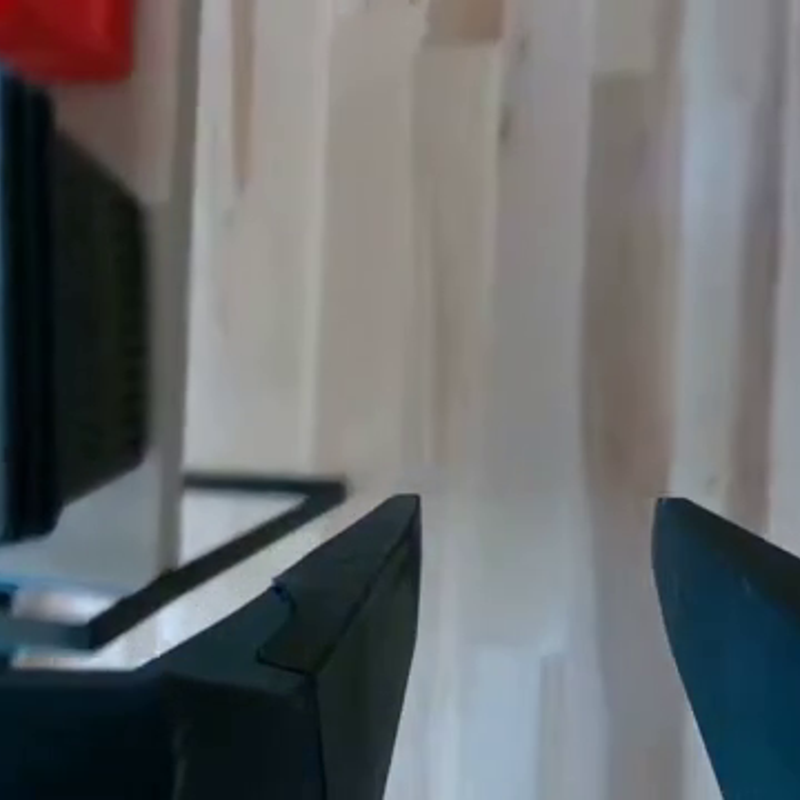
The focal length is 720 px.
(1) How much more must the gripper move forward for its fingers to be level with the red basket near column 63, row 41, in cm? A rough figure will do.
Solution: Moving straight along its axis, the tool tip reaches the level of the red basket near column 63, row 41 after 13 centimetres.
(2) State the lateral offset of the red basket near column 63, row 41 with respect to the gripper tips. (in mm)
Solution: To line the gripper up with the red basket near column 63, row 41, it needs to move 131 millimetres left.
